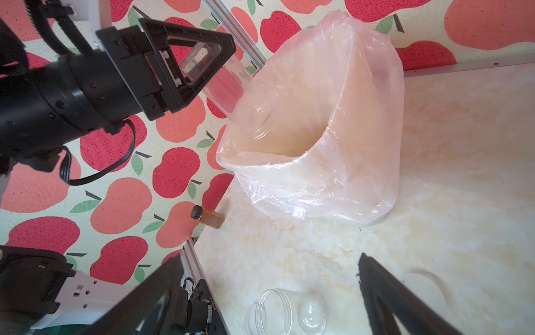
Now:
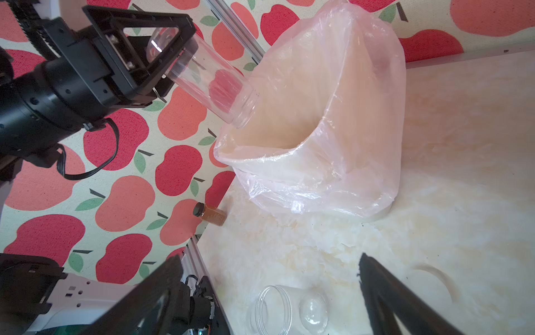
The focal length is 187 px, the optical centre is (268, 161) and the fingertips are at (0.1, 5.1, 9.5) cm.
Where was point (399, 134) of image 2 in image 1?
[398, 143]
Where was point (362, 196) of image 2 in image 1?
[363, 203]
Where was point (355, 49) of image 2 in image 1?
[357, 62]
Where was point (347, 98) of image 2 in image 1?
[349, 110]
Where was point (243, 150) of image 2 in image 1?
[246, 156]
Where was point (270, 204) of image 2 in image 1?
[272, 209]
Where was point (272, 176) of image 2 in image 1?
[275, 183]
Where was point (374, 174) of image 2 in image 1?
[374, 182]
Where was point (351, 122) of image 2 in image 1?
[353, 133]
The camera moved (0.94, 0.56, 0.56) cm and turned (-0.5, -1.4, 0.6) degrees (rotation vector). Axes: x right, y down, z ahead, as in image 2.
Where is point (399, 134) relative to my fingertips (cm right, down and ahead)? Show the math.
Same point in image 1: (398, 143)
Lens distortion: small
With the camera's turn undone = (398, 143) rotated by (0.5, 1.4, -0.6) degrees = (405, 140)
Shift in x = 405 - 399 = 6 px, too small to triangulate
Depth by eye ≈ 19.9 cm
Right of the camera ≈ 13.9 cm
Down from the camera ≈ -2.7 cm
From the fingertips = (right, down, depth) - fingertips = (13.9, -2.7, 19.9) - (0.1, 5.1, 9.5) = (13.8, -7.8, 10.4) cm
Is that point where the fingertips would close? no
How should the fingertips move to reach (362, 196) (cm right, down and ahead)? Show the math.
Same point in image 1: (363, 203)
Lens distortion: small
With the camera's turn undone = (363, 203) rotated by (0.5, 1.4, -0.6) degrees = (369, 201)
Shift in x = 369 - 362 = 7 px, too small to triangulate
Depth by eye ≈ 18.9 cm
Right of the camera ≈ 9.5 cm
Down from the camera ≈ 3.2 cm
From the fingertips = (right, down, depth) - fingertips = (9.5, 3.2, 18.9) - (0.1, 5.1, 9.5) = (9.4, -1.9, 9.4) cm
Is that point where the fingertips would close? no
